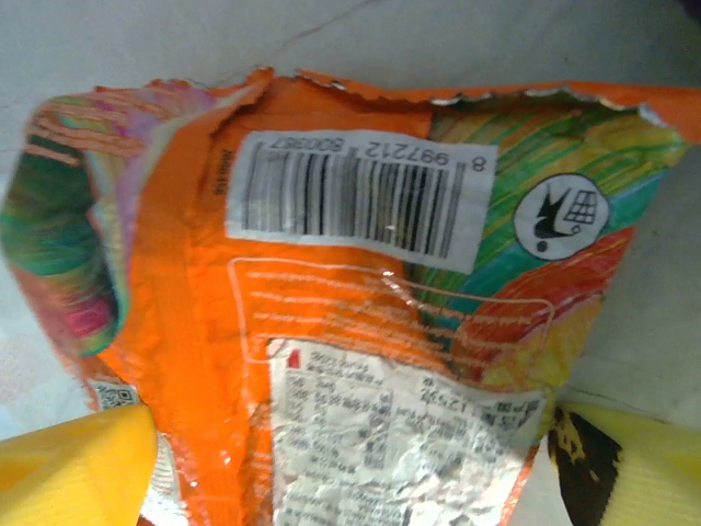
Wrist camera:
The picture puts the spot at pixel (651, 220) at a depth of 68 mm.
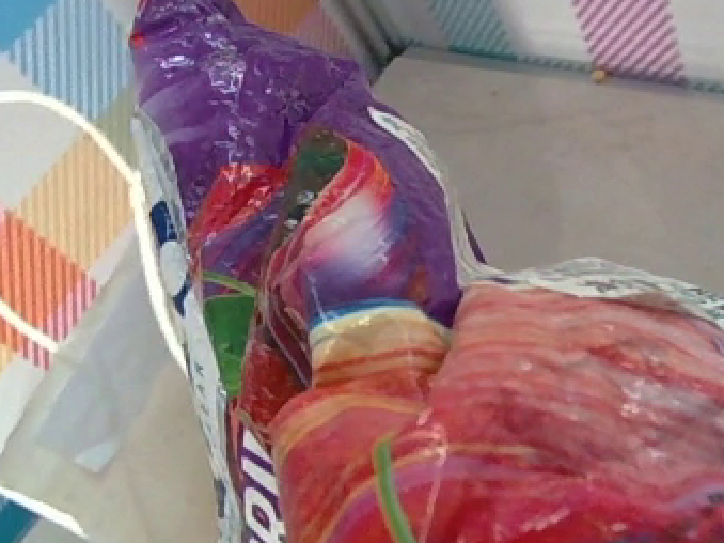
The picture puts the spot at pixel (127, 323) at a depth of 387 mm.
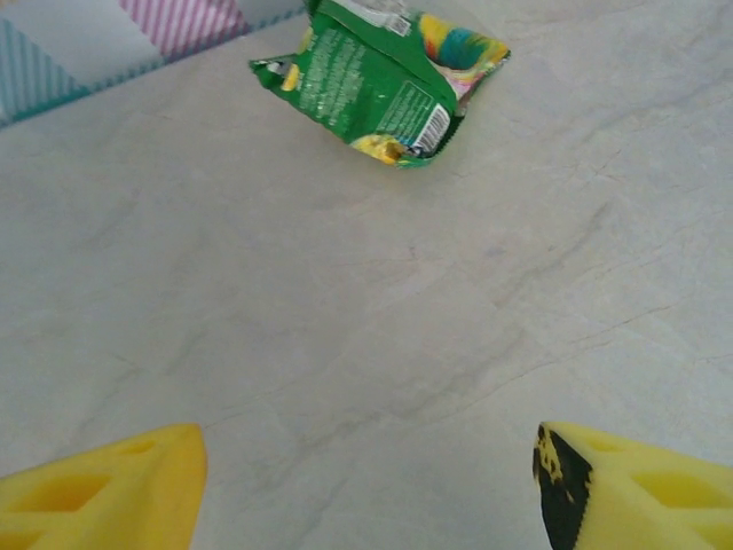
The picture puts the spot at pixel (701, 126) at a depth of 279 mm.
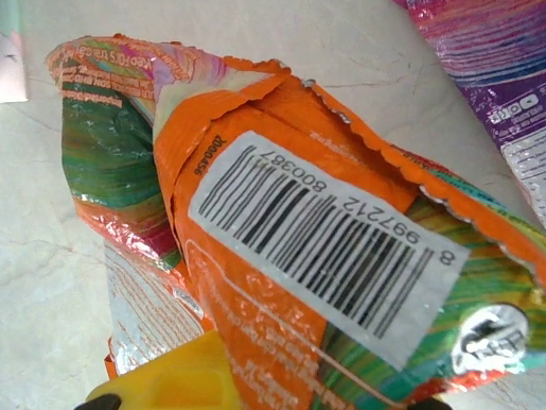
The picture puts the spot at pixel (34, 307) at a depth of 259 mm.
